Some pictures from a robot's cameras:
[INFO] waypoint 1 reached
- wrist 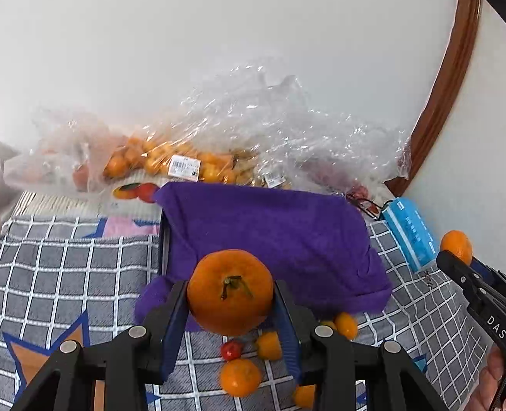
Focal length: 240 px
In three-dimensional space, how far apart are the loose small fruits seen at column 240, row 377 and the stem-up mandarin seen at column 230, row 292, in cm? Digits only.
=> 15.3
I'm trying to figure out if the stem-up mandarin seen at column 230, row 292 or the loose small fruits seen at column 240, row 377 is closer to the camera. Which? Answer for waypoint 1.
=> stem-up mandarin
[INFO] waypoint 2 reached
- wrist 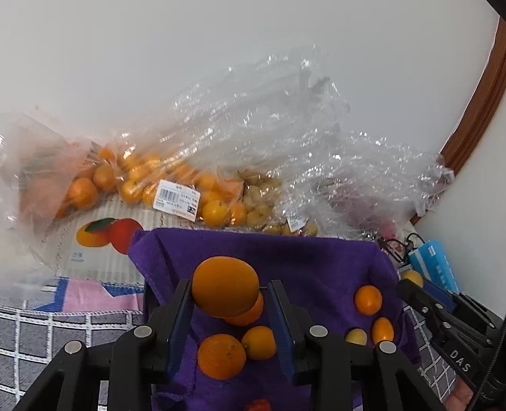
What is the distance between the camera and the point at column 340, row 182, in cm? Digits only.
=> 29.3
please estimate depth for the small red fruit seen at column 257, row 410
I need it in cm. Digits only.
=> 14.3
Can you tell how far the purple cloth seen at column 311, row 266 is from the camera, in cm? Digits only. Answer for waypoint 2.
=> 29.1
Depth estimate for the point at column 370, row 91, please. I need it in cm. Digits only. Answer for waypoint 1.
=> 47.5
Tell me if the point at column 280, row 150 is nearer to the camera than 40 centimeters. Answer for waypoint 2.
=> yes
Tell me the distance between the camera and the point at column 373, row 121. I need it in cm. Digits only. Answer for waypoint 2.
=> 38.7
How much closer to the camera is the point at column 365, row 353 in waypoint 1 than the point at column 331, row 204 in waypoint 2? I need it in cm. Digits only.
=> 24.2
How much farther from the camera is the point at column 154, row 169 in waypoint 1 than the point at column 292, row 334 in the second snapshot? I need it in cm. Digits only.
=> 31.9
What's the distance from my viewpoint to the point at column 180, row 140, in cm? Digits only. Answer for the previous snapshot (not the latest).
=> 38.1
